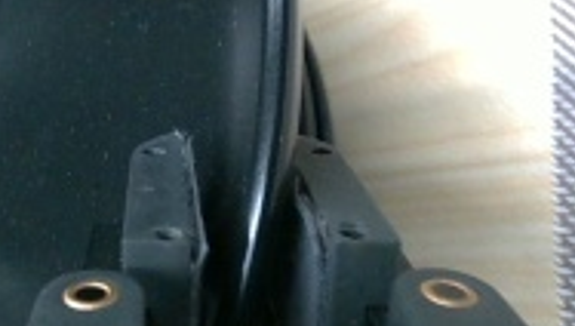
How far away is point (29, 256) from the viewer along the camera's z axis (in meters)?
0.181

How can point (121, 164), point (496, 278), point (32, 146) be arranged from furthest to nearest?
point (32, 146), point (121, 164), point (496, 278)

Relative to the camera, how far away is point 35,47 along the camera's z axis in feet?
0.656

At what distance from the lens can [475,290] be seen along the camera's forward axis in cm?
7.7

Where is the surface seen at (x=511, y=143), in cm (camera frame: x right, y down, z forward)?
(4.4, -0.4, 14.3)

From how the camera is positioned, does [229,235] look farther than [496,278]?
No

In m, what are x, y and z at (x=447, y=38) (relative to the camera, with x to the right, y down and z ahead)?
(0.035, -0.028, 0.160)

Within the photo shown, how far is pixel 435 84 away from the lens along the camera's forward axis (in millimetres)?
158

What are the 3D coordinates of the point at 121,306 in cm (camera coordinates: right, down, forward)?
(-1.8, 1.5, 6.9)

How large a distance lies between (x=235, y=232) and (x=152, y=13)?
3.60 inches

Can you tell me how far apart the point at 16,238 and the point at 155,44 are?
0.075 m

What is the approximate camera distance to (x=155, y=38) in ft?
0.526

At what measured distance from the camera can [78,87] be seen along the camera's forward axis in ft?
0.595

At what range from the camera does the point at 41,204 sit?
18.4 cm

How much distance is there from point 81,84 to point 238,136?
0.288 ft

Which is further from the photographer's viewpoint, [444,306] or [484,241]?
[484,241]

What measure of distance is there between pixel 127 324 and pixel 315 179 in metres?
0.035

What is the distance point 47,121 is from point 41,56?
0.023 metres

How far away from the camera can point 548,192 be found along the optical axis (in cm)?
13.6

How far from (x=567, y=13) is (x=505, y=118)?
2.4 centimetres

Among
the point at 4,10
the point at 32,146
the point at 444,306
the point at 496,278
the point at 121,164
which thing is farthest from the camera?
the point at 4,10

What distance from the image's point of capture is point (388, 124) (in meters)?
0.162
